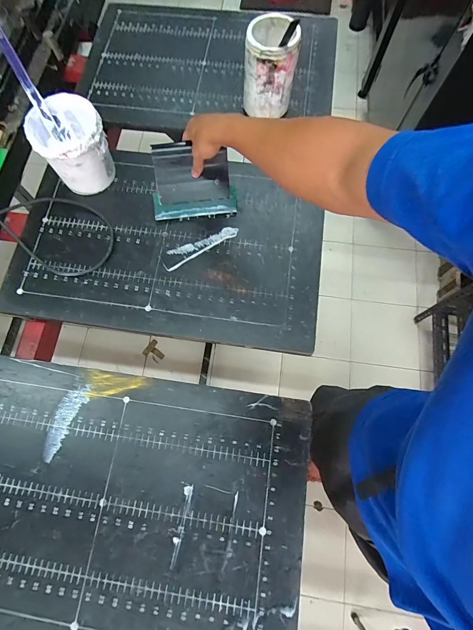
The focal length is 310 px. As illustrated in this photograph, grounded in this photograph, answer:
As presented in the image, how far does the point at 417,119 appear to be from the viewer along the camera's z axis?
1344mm

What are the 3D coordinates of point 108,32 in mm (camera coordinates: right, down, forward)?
(-333, -727, 822)

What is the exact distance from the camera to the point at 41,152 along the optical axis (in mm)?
555

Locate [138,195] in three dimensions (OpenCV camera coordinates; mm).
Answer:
(-207, -249, 651)

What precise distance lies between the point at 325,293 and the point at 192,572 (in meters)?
1.314

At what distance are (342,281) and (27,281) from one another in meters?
1.347

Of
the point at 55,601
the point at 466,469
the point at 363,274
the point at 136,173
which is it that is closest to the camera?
the point at 466,469

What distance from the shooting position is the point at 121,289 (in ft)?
1.885

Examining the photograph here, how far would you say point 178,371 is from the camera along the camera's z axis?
4.545ft

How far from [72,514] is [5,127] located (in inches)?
32.55

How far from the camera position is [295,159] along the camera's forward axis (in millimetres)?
370

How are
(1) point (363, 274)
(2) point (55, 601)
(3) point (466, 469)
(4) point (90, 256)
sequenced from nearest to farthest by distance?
(3) point (466, 469), (2) point (55, 601), (4) point (90, 256), (1) point (363, 274)

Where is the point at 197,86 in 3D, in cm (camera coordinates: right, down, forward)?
(-9.8, -56.0, 78.6)

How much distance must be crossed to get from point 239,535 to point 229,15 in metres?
1.193

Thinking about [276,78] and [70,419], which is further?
[276,78]

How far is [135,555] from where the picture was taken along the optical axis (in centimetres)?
42.5

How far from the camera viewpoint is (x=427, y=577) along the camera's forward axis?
1.039 feet

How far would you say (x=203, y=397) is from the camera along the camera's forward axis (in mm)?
507

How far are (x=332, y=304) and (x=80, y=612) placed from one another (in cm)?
141.7

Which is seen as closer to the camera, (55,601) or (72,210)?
(55,601)

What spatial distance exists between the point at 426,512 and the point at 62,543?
1.624 feet

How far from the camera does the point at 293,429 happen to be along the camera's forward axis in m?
0.495

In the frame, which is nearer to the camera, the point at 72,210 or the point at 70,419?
the point at 70,419
